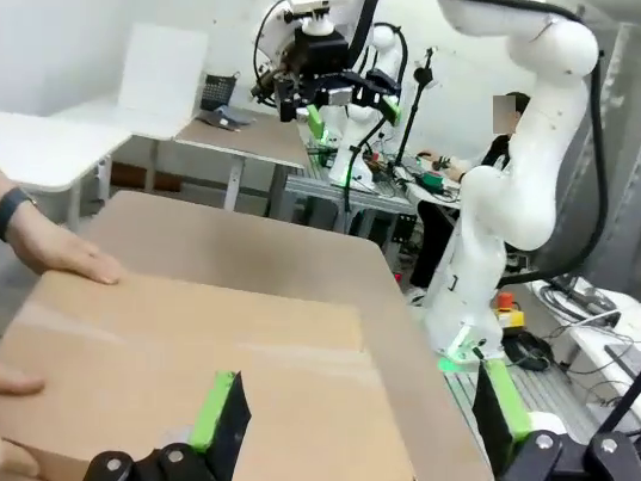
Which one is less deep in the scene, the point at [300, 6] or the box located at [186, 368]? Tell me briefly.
The box located at [186, 368] is closer to the camera.
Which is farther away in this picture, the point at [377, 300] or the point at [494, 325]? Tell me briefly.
The point at [494, 325] is farther.
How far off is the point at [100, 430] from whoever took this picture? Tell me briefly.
Its depth is about 25.6 cm.
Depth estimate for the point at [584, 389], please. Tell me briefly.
I'd say 83.2 cm.
